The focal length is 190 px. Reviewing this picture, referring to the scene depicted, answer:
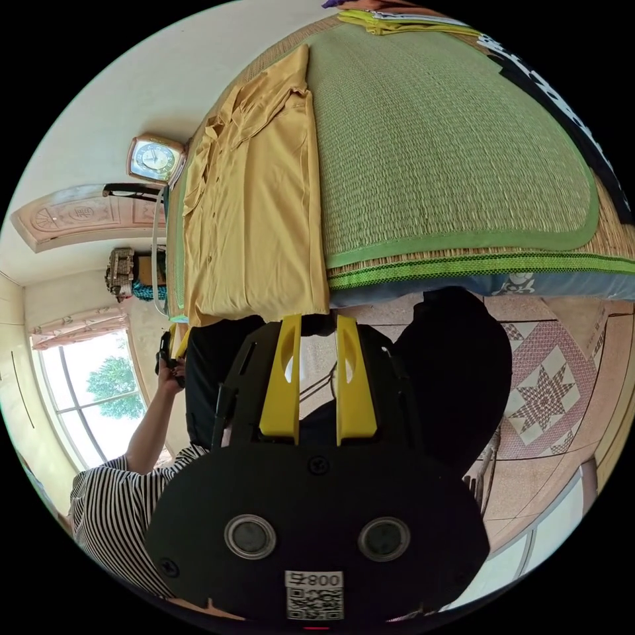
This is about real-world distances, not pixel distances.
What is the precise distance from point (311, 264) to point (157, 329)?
288.5 centimetres

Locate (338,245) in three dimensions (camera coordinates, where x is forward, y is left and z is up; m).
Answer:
(0.155, -0.015, 0.068)

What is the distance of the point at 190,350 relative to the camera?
0.381 metres

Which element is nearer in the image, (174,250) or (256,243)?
(256,243)

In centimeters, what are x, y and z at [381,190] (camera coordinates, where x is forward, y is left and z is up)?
(12.0, -4.7, 10.3)

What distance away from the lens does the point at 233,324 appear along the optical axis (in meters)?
0.406

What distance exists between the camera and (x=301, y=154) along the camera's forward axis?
16.1 centimetres

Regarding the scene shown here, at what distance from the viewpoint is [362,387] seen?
7.4 centimetres

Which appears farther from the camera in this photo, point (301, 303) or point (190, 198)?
point (190, 198)

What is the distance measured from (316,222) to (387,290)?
0.300 feet

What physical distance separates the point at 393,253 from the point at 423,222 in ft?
0.104

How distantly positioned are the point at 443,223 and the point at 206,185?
1.751 feet

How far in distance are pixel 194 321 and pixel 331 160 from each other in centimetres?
45.0

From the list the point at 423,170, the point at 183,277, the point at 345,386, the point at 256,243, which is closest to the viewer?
the point at 345,386

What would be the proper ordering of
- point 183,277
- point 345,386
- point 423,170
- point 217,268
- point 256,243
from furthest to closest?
point 183,277 > point 217,268 > point 256,243 > point 423,170 > point 345,386

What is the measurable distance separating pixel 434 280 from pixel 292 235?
0.146 m

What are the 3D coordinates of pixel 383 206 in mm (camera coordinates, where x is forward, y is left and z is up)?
(121, -48, 89)

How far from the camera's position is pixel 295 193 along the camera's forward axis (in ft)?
0.581

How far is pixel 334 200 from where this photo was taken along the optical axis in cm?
15.2

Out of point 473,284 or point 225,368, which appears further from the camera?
point 225,368

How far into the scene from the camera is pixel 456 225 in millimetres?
95

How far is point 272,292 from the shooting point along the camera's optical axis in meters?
0.220

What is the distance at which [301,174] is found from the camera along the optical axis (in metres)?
0.166
